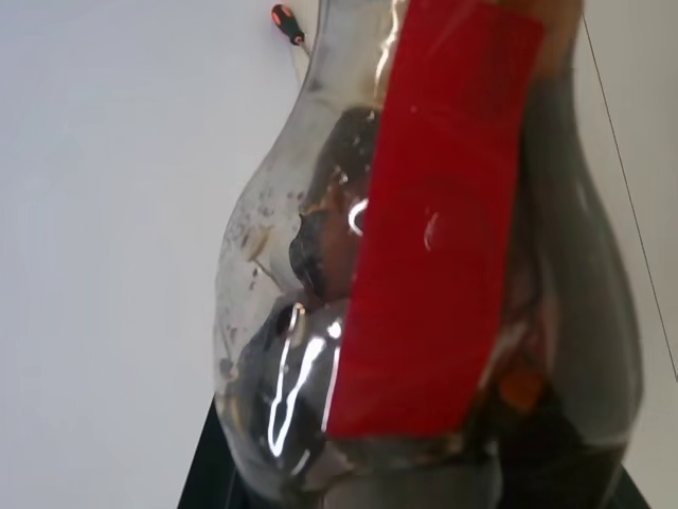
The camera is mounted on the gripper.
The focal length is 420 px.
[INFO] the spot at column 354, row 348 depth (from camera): 85 mm.
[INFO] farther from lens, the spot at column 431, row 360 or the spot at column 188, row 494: The spot at column 431, row 360.
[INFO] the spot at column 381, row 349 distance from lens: 88 mm.
